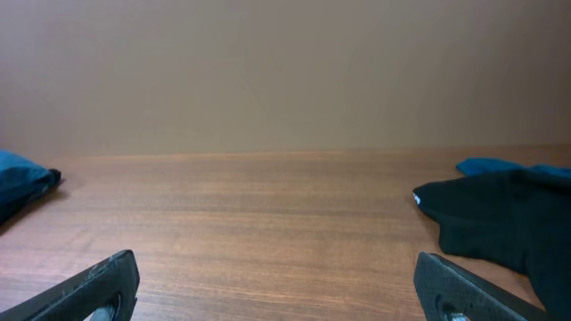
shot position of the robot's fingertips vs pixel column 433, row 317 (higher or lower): higher
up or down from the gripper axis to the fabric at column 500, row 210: down
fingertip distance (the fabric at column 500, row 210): 0.380 m
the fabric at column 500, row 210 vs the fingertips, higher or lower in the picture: higher
